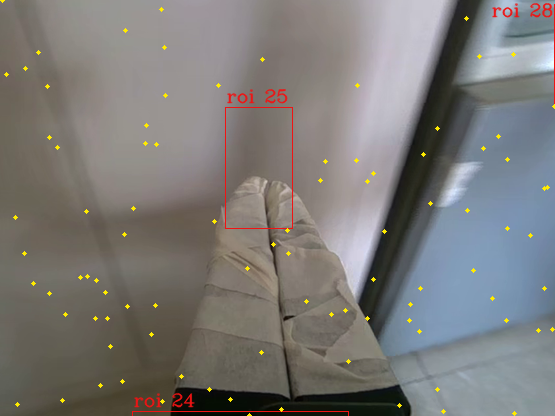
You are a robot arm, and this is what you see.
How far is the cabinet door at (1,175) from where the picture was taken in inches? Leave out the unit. 20.0
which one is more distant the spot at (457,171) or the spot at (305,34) spot at (457,171)
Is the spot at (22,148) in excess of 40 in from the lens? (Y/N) N.
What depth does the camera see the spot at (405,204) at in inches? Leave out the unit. 33.2
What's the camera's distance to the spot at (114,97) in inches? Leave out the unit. 19.7
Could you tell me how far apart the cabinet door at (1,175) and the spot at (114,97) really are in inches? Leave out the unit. 7.1
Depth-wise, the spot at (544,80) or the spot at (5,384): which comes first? spot at (544,80)
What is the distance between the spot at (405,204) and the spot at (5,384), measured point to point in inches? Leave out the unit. 34.4
